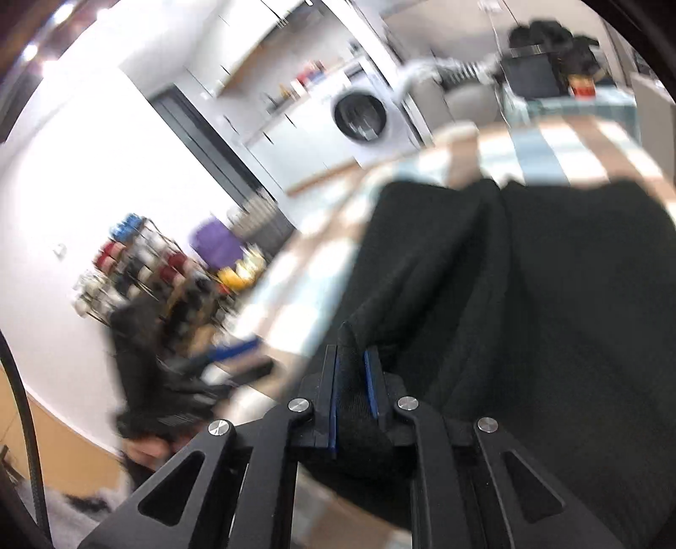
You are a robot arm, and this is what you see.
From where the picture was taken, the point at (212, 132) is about 237 cm away.
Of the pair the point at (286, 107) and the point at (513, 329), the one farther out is the point at (286, 107).
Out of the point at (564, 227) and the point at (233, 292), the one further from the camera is the point at (233, 292).
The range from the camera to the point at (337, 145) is 226 cm.
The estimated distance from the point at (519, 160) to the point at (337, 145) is 233 cm.
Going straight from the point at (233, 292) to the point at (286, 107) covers 206 cm.
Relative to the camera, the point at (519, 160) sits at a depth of 31 cm.
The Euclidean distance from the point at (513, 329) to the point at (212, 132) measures 343 cm.
